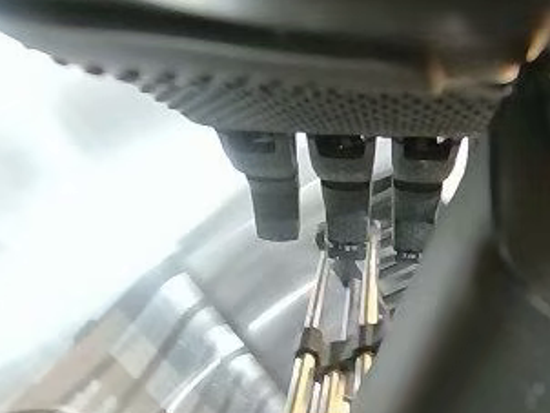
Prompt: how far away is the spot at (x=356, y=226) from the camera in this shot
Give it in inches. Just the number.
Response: 6.7

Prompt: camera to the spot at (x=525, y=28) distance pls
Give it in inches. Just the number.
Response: 1.9

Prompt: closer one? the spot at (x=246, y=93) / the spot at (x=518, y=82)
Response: spot at (x=518, y=82)

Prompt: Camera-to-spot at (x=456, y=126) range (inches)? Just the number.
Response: 3.2

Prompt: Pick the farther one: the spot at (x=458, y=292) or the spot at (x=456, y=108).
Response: spot at (x=456, y=108)

